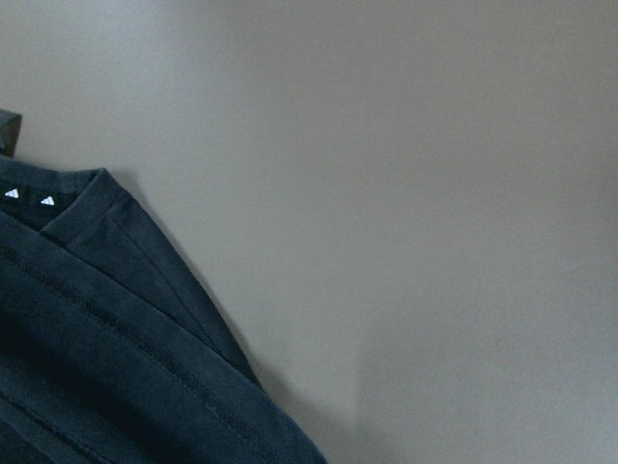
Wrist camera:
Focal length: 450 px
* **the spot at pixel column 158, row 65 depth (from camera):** 283mm.
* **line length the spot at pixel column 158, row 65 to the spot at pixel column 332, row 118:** 116mm.
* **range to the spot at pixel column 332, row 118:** 271mm.
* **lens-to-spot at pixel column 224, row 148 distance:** 266mm.
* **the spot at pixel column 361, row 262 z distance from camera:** 248mm.
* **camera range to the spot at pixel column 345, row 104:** 273mm.
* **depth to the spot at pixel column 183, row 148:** 267mm.
